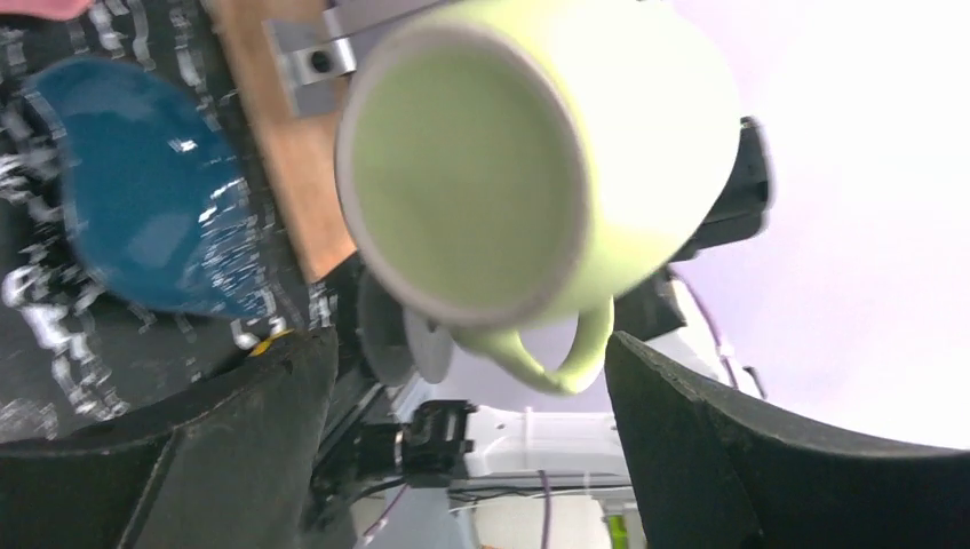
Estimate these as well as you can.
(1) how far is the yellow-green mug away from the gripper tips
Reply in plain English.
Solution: The yellow-green mug is located 5.2 centimeters from the end effector's fingertips.
